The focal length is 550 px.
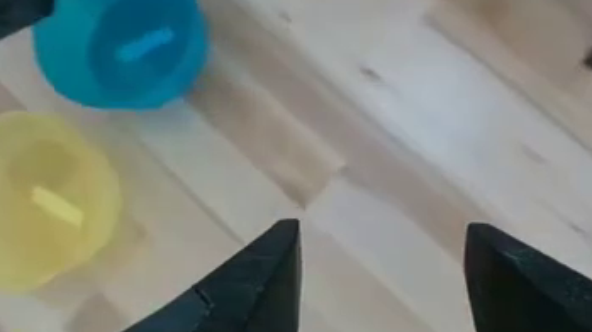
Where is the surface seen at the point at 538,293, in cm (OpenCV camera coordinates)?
(3.3, 1.7, 7.2)

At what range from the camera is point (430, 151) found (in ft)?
1.219

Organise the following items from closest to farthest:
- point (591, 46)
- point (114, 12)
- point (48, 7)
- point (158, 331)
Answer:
point (158, 331), point (48, 7), point (591, 46), point (114, 12)

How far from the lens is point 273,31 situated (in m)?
0.407

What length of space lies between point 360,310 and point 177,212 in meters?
0.146

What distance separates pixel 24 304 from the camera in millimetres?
413

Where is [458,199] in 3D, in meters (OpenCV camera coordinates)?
(0.109, 0.022, 0.363)

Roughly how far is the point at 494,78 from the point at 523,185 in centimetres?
7.6

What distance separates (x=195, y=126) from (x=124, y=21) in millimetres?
102

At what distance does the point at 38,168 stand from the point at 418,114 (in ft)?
0.926

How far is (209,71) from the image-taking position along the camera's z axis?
41.2 cm

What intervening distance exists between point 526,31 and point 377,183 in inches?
5.85

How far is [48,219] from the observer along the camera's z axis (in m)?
0.414

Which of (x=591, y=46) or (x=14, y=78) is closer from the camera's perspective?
(x=591, y=46)

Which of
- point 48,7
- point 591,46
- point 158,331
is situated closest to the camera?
point 158,331

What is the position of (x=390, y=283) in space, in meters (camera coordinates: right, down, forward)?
(0.064, 0.078, 0.364)

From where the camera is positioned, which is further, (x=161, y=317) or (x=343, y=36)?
(x=343, y=36)

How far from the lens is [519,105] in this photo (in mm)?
364

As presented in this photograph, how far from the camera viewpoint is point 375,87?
1.266 ft

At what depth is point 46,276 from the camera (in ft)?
1.326

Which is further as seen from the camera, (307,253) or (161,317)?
(307,253)

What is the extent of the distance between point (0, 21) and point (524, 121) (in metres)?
0.321

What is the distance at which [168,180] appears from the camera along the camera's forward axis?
405 mm
